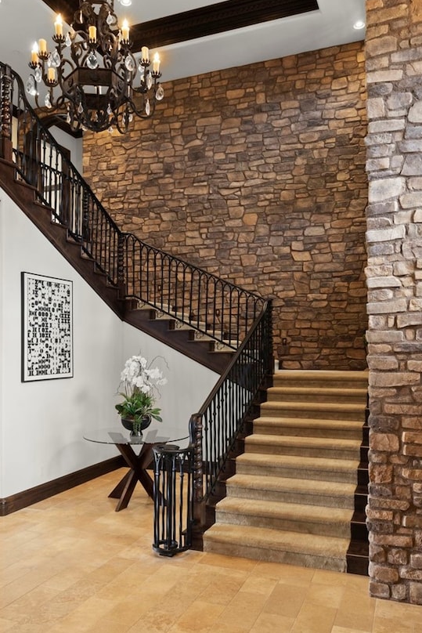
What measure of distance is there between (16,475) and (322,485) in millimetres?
2844

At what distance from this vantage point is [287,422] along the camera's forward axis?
508cm

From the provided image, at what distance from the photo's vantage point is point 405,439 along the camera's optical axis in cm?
332

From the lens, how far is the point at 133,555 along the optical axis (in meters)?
3.89

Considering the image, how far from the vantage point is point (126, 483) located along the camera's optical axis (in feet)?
16.6

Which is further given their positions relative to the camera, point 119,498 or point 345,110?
point 345,110

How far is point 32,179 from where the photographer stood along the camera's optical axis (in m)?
5.57

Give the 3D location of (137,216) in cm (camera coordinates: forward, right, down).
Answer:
(847, -118, -160)

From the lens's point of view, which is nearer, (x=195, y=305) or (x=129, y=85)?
(x=129, y=85)

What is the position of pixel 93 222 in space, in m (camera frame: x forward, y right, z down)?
(7.53, -1.68, -1.35)

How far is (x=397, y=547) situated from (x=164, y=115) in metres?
7.17

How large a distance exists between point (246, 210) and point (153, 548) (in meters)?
5.19

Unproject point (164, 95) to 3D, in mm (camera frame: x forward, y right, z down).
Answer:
(8442, -735, -3486)

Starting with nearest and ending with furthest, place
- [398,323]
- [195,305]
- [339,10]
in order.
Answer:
[398,323], [339,10], [195,305]

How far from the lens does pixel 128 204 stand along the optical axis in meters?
8.55

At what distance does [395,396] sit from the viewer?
3.37 m

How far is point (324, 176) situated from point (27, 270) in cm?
437

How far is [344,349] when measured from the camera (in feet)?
23.7

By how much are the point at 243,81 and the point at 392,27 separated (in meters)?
4.75

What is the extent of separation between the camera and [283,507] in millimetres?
4171

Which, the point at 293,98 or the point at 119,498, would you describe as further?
the point at 293,98

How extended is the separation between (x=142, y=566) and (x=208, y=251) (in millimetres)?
5118

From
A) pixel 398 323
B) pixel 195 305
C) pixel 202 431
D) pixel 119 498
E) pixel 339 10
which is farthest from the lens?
pixel 195 305
